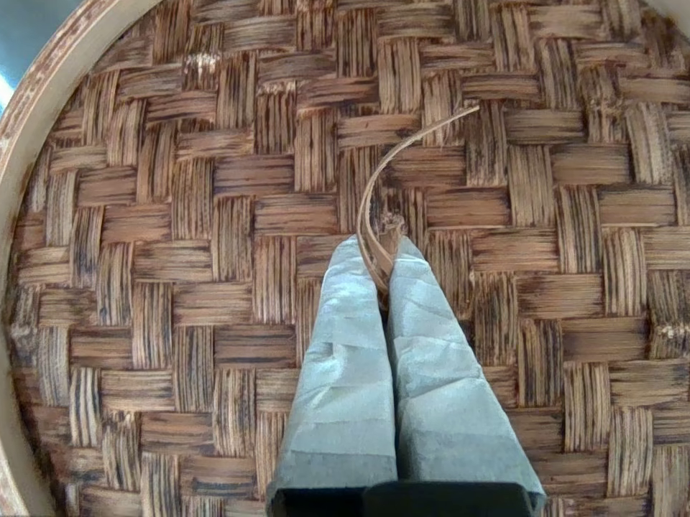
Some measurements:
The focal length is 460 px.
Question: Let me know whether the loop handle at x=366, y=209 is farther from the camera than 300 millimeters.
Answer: No

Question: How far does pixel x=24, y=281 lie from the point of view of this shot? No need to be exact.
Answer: 162 millimeters

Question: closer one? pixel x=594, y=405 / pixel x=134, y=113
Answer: Pixel x=594, y=405

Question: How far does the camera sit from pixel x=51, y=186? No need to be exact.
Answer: 166 millimeters

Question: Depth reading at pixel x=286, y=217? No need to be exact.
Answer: 157 millimeters

